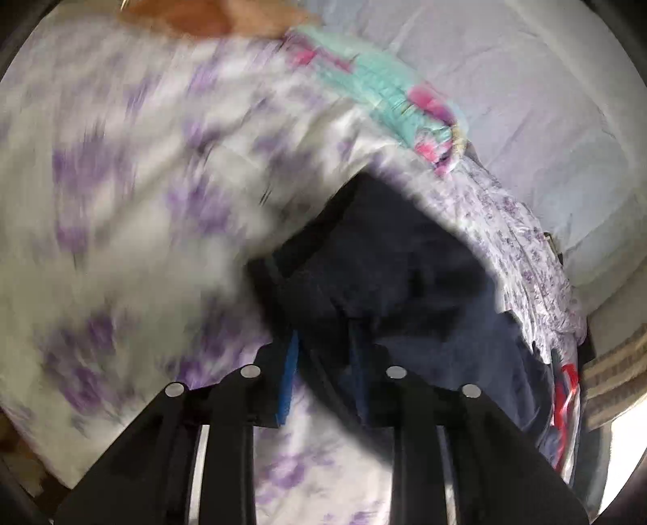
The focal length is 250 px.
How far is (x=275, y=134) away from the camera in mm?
195

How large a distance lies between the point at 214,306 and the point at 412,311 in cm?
10.3

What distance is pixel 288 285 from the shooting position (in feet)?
0.38

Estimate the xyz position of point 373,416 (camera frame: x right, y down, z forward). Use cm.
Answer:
(1.5, 4.4, 6.3)

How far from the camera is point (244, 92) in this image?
0.20m

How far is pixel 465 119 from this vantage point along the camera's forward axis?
56.0 cm

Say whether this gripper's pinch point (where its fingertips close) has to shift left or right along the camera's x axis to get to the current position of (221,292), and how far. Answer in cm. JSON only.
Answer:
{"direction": "left", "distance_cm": 4.5}

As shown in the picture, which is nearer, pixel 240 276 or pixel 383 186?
pixel 240 276

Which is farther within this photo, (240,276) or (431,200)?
(431,200)

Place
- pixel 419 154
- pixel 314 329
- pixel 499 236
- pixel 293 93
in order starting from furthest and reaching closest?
pixel 499 236
pixel 419 154
pixel 293 93
pixel 314 329

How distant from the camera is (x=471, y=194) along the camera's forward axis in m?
0.54

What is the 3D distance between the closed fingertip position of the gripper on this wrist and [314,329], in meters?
0.02

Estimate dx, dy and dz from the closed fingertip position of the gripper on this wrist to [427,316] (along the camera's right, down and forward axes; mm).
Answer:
(61, -6, 4)

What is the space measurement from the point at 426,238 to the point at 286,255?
0.09 m

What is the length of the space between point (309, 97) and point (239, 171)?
20.3cm

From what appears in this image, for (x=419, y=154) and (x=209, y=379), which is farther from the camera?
(x=419, y=154)

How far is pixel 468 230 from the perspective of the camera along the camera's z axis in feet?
1.23

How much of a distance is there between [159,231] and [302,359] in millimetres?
92

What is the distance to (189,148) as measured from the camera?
5.33 inches

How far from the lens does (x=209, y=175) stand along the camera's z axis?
0.14 metres

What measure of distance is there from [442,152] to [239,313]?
1.413ft

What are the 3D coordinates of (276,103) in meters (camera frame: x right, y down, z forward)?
(-0.049, -0.176, 0.225)

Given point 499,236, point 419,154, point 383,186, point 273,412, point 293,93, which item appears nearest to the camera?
point 273,412

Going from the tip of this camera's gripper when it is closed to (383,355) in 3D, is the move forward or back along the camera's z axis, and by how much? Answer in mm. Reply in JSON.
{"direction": "back", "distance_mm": 43}

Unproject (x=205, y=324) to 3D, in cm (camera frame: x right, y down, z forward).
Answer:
(-4.9, 2.4, 9.6)

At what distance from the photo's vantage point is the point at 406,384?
69 mm

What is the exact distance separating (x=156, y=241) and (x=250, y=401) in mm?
84
